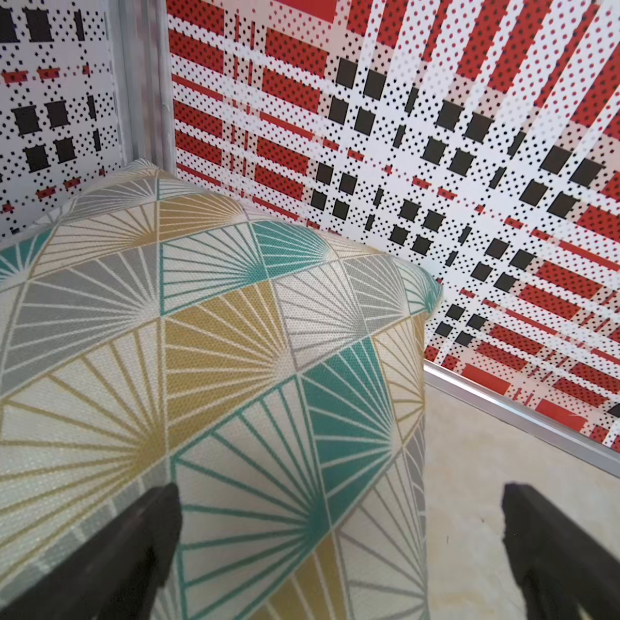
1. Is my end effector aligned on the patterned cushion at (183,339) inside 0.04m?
no
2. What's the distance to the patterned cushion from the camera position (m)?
0.192m
